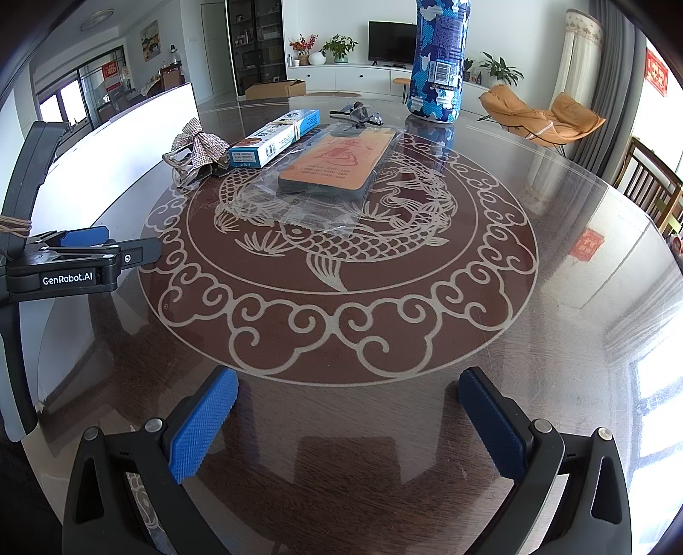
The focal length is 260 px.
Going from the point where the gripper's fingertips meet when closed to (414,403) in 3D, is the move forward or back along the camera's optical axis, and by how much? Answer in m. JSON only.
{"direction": "back", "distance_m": 0.023}

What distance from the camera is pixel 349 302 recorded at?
0.137 m

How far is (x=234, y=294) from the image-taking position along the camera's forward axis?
0.462ft

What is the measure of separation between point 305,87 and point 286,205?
299.7 cm

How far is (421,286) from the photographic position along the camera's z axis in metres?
0.144

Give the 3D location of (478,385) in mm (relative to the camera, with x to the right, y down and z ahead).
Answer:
(52, 36, 88)

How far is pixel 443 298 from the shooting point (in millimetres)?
139

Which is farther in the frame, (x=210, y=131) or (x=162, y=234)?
(x=210, y=131)

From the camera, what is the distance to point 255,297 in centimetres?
14.0

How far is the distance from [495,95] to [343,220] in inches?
82.05

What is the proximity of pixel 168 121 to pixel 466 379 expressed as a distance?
46.1cm

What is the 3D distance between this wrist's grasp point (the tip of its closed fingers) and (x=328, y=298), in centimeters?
3.6

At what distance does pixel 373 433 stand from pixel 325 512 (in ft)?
0.135

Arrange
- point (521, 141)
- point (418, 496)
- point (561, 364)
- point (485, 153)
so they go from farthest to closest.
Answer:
point (521, 141)
point (485, 153)
point (561, 364)
point (418, 496)

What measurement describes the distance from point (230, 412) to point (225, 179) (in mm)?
216

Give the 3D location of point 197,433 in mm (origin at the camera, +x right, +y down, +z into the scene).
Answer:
(-50, 47, 68)

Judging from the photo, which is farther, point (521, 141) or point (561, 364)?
point (521, 141)

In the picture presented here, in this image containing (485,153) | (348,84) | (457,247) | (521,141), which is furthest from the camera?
(348,84)

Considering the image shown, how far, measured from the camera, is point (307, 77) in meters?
2.157

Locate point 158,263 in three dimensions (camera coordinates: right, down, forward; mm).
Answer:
(-139, -21, 157)

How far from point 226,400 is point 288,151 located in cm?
25.6

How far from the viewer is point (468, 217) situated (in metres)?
0.183

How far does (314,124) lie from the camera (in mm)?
293

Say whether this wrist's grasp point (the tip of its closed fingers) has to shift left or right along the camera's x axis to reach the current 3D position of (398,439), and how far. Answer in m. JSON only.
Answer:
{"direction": "right", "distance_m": 0.021}

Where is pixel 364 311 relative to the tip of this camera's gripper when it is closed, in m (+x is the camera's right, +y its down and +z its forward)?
(0.009, -0.027, 0.005)

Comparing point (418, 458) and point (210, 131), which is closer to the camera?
point (418, 458)

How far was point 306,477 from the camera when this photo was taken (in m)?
0.087
